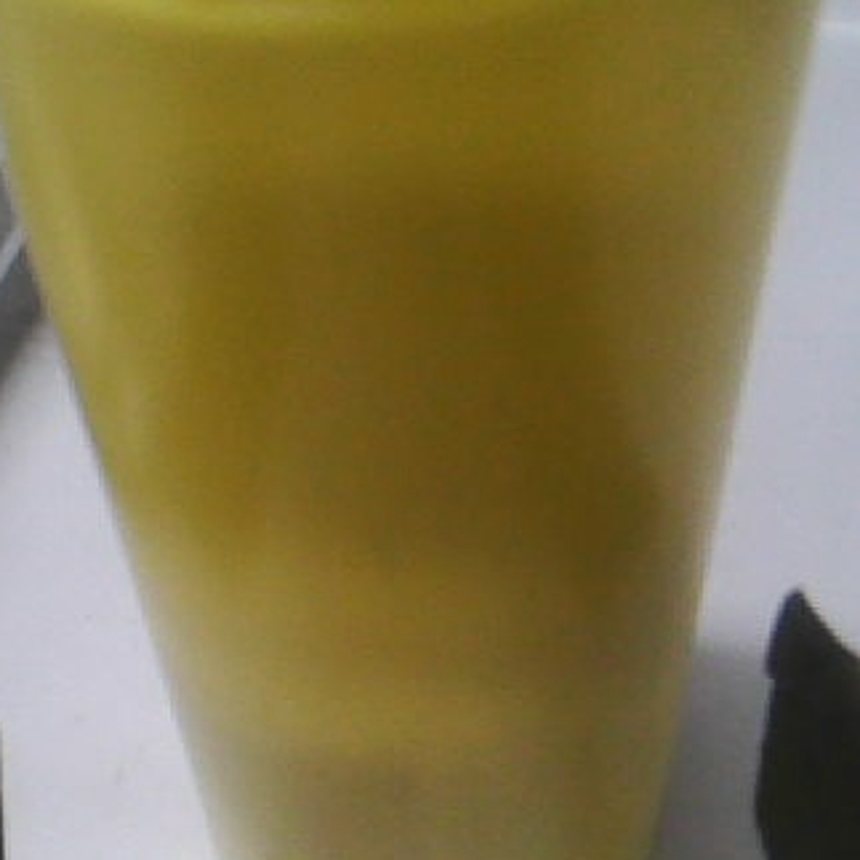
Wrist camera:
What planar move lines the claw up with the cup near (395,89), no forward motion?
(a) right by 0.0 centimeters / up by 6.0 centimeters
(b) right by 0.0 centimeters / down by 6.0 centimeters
a
